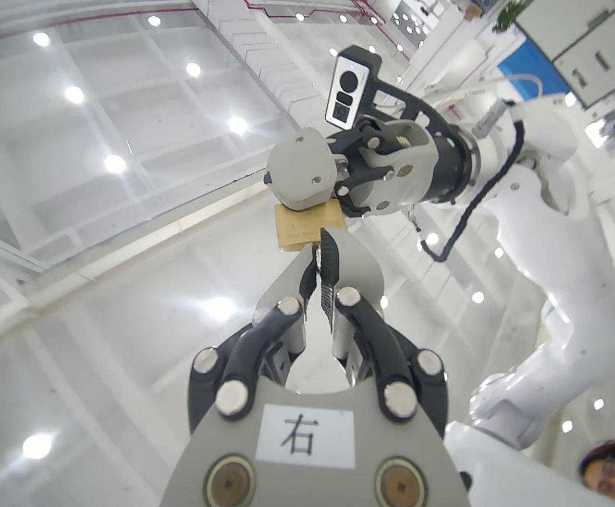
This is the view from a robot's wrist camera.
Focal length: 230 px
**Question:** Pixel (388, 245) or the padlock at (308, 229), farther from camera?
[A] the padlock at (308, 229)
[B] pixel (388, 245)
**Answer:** B

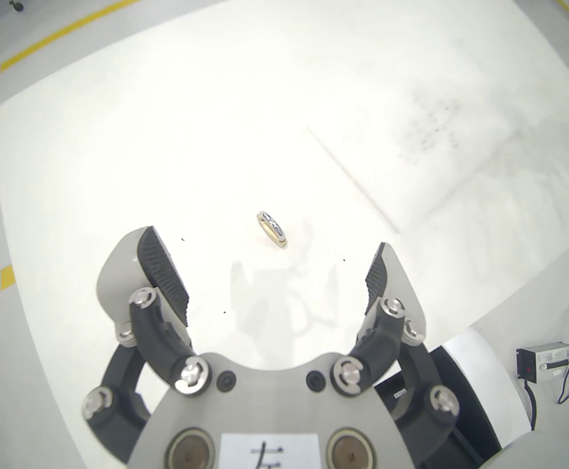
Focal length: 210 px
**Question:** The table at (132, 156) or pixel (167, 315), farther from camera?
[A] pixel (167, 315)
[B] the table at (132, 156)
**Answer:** B

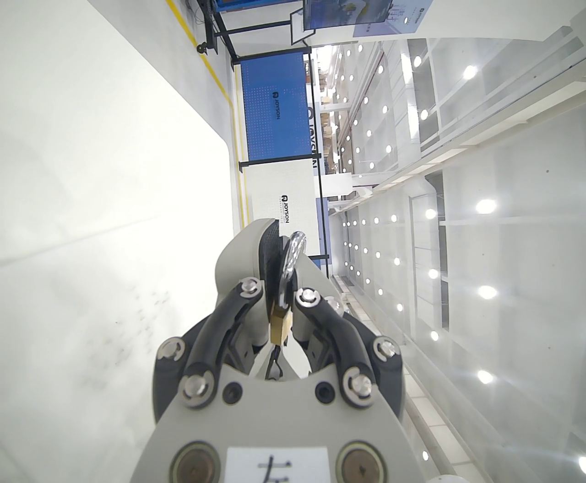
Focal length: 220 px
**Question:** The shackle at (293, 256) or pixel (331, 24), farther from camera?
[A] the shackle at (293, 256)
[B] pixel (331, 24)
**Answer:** B

